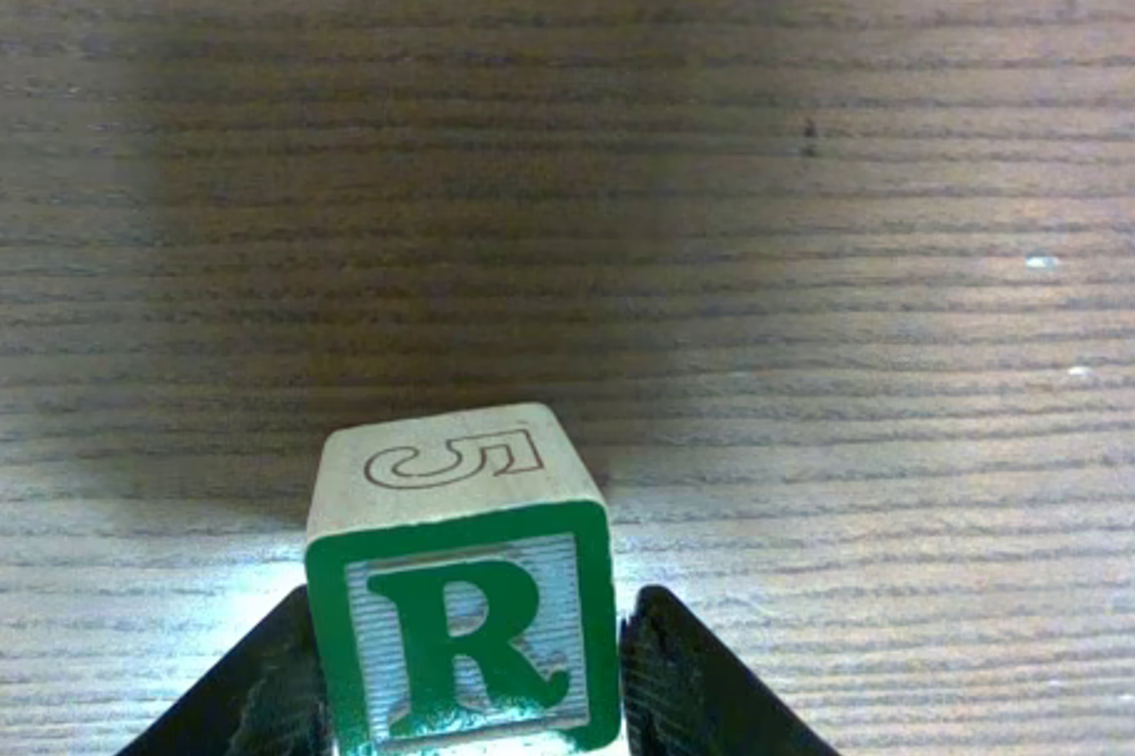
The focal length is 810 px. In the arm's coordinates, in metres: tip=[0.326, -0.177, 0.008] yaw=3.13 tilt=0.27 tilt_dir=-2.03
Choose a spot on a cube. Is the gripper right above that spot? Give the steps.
Cube: at (457, 532)
Going straight down, the gripper lands at: (464, 634)
Offset right in the image ≈ -0.002 m
Offset up in the image ≈ 0.019 m
Image right, in the arm's axes = (cos(yaw), sin(yaw)) = (cos(3.13), sin(3.13)) = (-1.000, 0.012)
Image up, in the arm's axes = (-sin(yaw), cos(yaw)) = (-0.012, -1.000)
Move = offset right · image right + offset up · image up = -0.002 · (-1.000, 0.012) + 0.019 · (-0.012, -1.000) = (0.002, -0.019) m
New position = tip + move = (0.326, -0.177) + (0.002, -0.019) = (0.328, -0.196) m
Length of the move = √(0.002² + (-0.019)²) = 0.019 m
Lined up (within 0.02 m)? 0.019 < 0.02, so yes
